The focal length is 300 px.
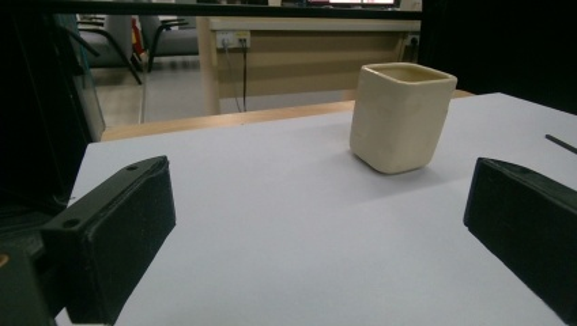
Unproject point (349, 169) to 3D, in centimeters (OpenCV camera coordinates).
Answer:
(7.2, 0.7, 35.1)

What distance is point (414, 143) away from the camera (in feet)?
1.042

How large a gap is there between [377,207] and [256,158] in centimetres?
15.5

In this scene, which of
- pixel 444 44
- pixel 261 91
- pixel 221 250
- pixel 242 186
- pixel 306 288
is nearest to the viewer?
pixel 306 288

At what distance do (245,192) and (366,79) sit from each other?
0.178 metres

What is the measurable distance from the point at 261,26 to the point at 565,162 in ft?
4.754

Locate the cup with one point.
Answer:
[400, 118]

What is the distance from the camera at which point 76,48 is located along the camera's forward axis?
124.0 centimetres

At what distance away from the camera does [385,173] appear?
13.11 inches

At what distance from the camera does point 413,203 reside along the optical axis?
0.979 feet

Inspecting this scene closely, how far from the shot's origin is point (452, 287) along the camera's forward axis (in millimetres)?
212

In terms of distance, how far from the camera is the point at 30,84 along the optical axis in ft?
3.318

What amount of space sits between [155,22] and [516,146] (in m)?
3.993

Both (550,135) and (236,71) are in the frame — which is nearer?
(550,135)

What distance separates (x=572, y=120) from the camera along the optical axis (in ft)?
1.698

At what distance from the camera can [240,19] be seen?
4.914 ft

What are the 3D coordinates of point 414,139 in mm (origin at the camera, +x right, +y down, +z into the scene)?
(134, -25, 314)

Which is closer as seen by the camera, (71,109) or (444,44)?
(71,109)
